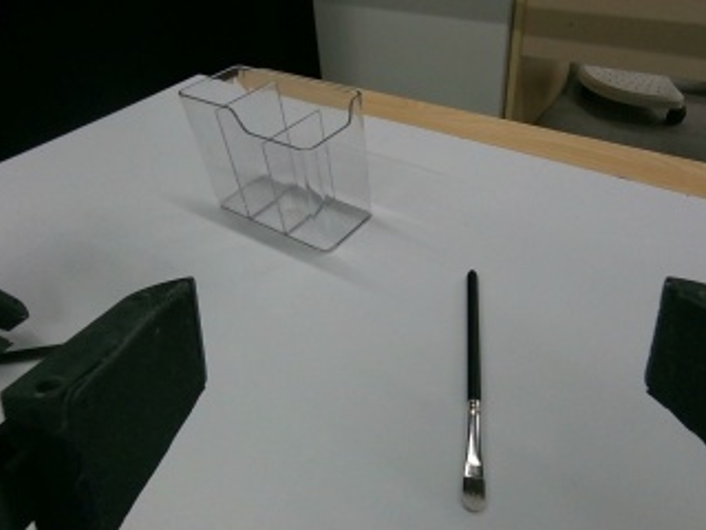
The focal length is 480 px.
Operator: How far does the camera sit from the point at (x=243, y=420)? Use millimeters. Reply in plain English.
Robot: The point at (x=243, y=420) has a depth from the camera of 261 millimeters.
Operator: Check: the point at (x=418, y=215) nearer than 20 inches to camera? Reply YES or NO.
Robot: YES.
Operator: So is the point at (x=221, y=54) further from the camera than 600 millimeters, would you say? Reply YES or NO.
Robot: YES.
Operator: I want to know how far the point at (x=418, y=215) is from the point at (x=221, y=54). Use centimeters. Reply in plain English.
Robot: The segment joining the point at (x=418, y=215) and the point at (x=221, y=54) has a length of 119.4 centimeters.
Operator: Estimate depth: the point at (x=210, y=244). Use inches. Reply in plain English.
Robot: The distance from the camera to the point at (x=210, y=244) is 15.0 inches.
